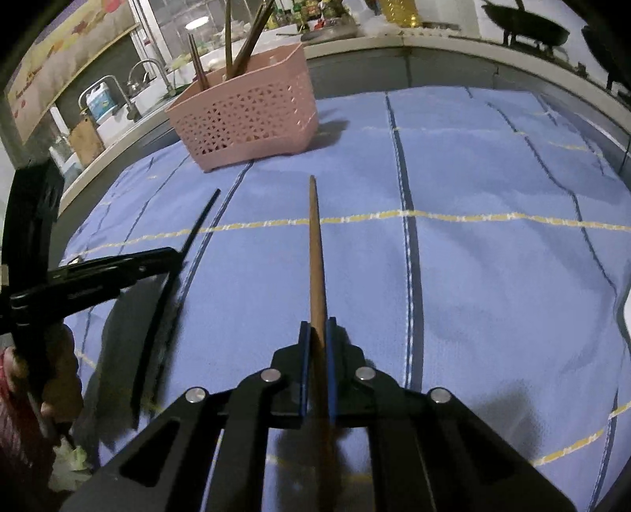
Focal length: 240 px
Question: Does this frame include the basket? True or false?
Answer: True.

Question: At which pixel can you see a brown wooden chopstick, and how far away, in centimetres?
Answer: x=315, y=244, 16 cm

